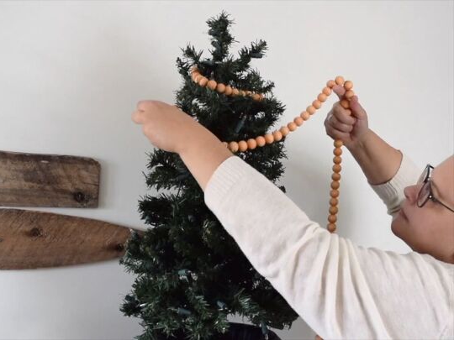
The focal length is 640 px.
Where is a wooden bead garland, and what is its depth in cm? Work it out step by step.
Location: (288, 128)
Endpoints: (194, 65), (340, 166)
Apparent span = sqrt((340 - 194)**2 + (166 - 65)**2) = 178 px
Actual span ~ 33.0 cm
Depth = focal length * actual span / apparent span = 640 * 33.0 / 178 = 118.7 cm
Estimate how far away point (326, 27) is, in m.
1.655
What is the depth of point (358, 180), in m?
1.684
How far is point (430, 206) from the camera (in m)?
1.105
